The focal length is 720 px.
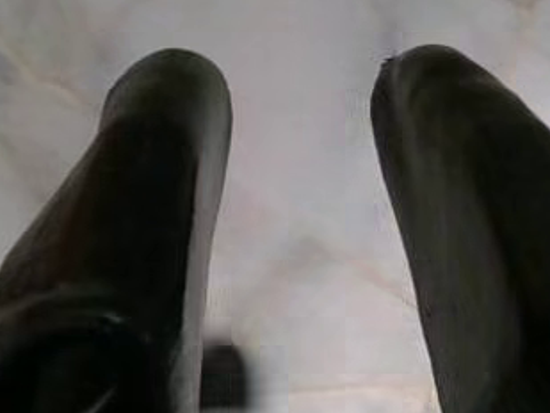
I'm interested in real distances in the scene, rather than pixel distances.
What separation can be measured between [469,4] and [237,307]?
1.142ft

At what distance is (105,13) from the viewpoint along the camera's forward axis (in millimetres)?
660

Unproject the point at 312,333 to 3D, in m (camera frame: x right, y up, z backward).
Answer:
(0.034, -0.114, -0.658)

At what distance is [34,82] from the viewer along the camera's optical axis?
0.667 metres

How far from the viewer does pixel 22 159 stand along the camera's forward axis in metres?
0.671

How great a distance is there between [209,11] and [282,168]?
0.523 feet

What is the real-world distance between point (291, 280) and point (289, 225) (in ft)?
0.164

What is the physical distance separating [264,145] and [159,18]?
0.500 ft

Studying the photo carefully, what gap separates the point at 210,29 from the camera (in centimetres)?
65.4

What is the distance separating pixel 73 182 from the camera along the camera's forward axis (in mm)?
82

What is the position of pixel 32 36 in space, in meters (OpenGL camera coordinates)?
(-0.226, 0.160, -0.666)

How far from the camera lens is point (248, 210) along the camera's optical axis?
2.159ft

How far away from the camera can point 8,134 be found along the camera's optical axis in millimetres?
671

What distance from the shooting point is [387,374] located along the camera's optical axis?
25.79 inches

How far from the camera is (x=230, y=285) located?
66.1cm

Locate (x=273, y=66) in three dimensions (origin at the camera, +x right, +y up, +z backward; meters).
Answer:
(-0.002, 0.129, -0.653)
